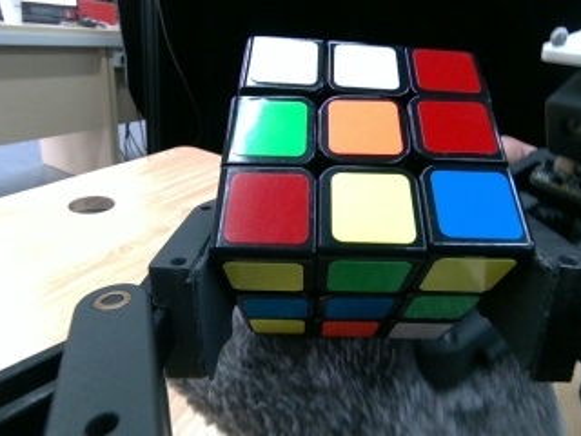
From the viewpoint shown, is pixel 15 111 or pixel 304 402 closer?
pixel 304 402

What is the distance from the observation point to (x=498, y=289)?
8.6 centimetres

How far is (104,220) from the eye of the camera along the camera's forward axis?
0.443 m

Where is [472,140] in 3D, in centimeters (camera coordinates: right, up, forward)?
(4.0, 1.7, 8.5)

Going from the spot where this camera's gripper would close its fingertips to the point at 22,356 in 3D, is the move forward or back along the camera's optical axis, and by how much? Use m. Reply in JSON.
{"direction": "forward", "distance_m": 0.159}

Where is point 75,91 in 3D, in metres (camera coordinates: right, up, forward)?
(-0.873, 0.514, 1.643)

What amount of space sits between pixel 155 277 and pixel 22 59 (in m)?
1.751

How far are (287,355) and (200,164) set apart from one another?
0.536 m

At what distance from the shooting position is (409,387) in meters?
0.127

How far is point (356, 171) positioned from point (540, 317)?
0.147 ft

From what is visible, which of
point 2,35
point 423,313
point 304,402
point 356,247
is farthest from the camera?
point 2,35

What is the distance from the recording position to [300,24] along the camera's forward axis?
1239 millimetres

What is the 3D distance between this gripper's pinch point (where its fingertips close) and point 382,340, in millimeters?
50

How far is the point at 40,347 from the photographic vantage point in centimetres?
27.8

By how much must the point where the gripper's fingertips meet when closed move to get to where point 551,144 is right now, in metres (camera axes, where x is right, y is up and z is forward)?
(0.095, 0.033, 0.050)

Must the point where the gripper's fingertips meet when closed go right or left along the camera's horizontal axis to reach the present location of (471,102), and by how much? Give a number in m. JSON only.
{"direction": "right", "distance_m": 0.027}

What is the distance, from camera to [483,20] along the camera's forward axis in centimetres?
99.2

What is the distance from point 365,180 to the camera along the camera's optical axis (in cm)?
8.1

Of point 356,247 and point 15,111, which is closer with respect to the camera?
point 356,247

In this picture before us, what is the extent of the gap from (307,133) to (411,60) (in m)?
0.035

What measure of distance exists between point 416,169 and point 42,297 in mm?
336

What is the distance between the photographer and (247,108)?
9.1 cm

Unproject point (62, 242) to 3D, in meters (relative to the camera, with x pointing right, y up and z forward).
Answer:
(-0.222, -0.024, 0.396)

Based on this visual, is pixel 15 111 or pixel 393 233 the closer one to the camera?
pixel 393 233

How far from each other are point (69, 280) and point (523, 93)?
110.2 centimetres

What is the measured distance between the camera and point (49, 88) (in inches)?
61.14

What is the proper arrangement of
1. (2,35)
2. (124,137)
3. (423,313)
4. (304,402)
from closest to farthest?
(423,313)
(304,402)
(2,35)
(124,137)
